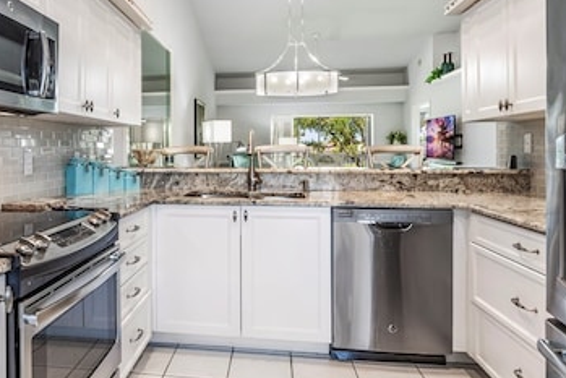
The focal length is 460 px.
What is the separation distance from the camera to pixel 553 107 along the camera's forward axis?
4.21 ft

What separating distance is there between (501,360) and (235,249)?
1340 millimetres

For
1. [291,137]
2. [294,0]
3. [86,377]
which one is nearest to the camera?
[86,377]

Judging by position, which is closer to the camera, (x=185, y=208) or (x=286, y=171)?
(x=185, y=208)

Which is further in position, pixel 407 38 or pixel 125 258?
pixel 407 38

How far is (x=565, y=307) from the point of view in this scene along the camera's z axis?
1.31 metres

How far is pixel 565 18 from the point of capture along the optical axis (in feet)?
4.03

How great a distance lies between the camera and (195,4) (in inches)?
238

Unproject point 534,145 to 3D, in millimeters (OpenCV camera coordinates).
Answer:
(1475, -284, 3081)

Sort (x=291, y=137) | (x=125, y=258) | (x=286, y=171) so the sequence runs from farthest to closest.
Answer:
(x=291, y=137), (x=286, y=171), (x=125, y=258)

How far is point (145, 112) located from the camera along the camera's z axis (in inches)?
162

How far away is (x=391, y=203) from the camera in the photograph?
2.62 metres

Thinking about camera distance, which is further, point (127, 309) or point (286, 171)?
point (286, 171)

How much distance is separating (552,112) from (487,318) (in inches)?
58.0

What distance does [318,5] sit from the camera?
6.50m

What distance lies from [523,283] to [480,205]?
0.53 meters

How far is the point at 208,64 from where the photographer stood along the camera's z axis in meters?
7.78

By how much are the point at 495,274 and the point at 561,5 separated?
4.73 ft

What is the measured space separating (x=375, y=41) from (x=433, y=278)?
603cm

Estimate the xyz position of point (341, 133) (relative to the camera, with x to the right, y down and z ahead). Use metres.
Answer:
(1.12, -1.17, 9.71)

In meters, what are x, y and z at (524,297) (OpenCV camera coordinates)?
(0.95, 0.43, 2.13)

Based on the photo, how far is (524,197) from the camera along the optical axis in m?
3.06

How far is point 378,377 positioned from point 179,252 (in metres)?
1.23
